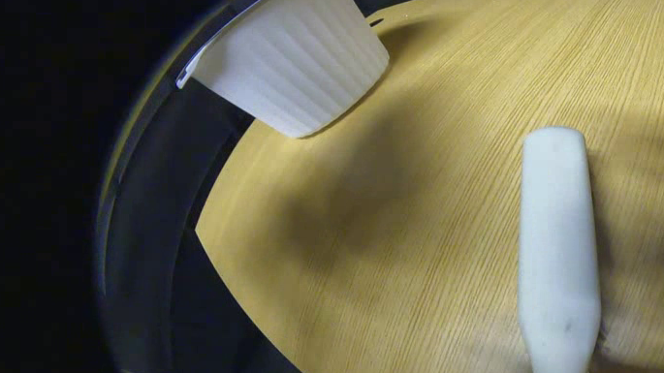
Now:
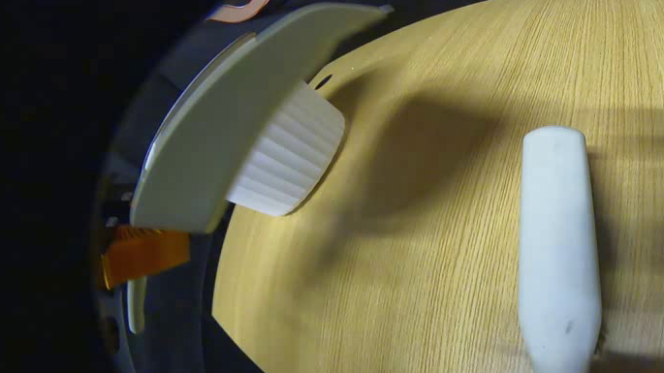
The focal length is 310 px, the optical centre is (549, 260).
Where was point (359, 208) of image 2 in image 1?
[378, 150]
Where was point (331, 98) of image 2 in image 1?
[380, 35]
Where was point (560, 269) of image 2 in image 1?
moved
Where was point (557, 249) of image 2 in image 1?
moved
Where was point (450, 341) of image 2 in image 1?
[447, 299]
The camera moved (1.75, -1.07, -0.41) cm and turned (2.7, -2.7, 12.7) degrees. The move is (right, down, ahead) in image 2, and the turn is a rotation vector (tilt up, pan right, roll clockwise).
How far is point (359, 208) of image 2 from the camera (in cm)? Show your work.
In image 1: (378, 150)
Lens distortion: too large to triangulate
Depth by eye ≈ 23.0 cm
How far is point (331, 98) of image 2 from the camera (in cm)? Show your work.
In image 1: (380, 35)
Lens distortion: too large to triangulate
Depth by eye ≈ 32.9 cm
